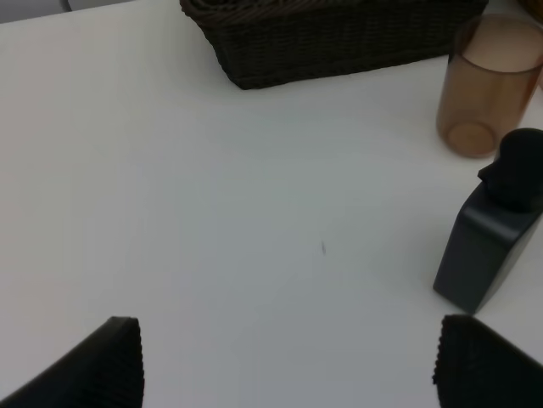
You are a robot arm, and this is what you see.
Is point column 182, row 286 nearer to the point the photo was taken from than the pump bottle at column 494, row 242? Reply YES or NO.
NO
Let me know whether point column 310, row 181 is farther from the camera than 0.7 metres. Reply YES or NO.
NO
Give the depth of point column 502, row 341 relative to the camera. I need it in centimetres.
roughly 10.5 centimetres
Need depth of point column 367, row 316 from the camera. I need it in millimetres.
roughly 354 millimetres
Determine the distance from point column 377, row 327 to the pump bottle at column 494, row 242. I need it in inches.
roughly 4.1 inches
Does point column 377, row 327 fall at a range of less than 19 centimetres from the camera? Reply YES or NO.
NO
